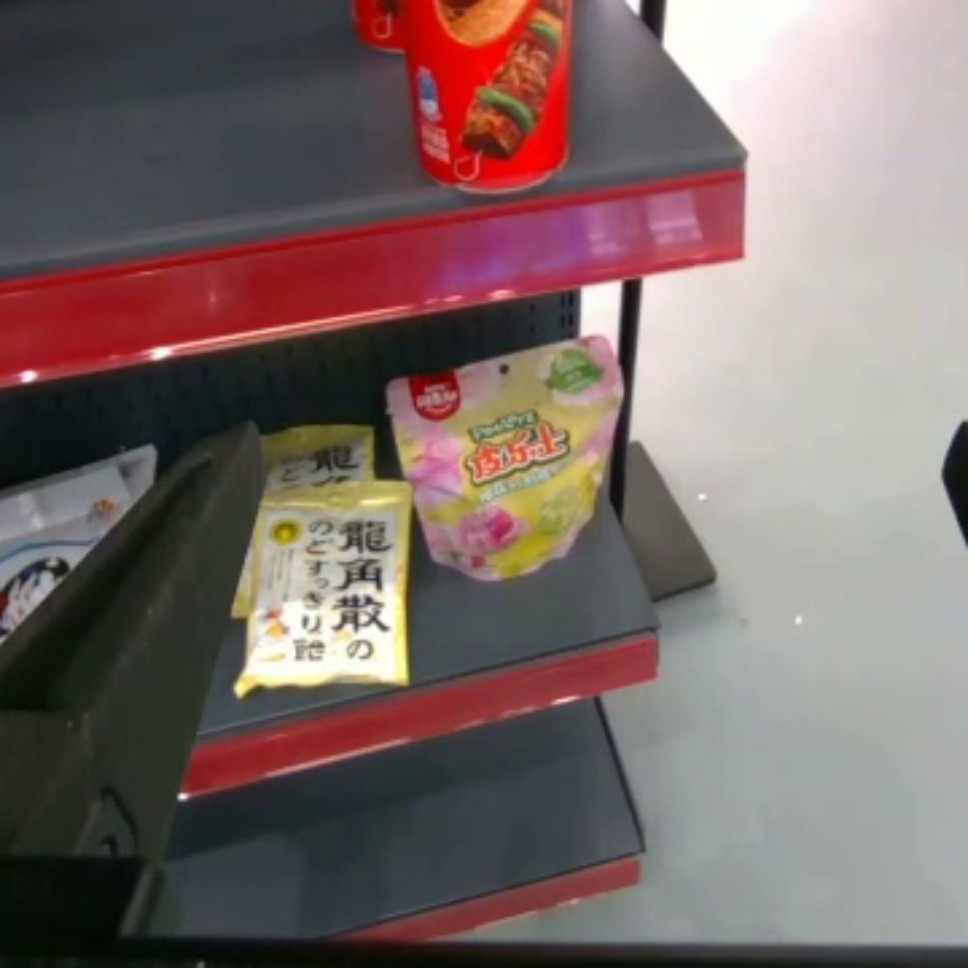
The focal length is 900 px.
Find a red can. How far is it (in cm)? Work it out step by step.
Location: (485, 44)
Endpoints: (412, 95), (566, 95)
Size in pixels = 566 - 412 = 154 px
Actual size ≈ 6.3 cm
Distance from the camera = focal length · actual size / size in pixels = 900 · 6.3 / 154 = 36.8 cm
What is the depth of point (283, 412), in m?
0.859
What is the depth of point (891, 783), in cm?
125.4
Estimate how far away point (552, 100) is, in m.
0.371
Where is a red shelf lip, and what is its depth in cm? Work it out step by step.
Location: (6, 334)
Endpoints: (201, 253), (216, 348)
Size in pixels = √((216 - 201)² + (348 - 253)²) = 96 px
Actual size ≈ 3.9 cm
Distance from the camera = focal length · actual size / size in pixels = 900 · 3.9 / 96 = 36.6 cm
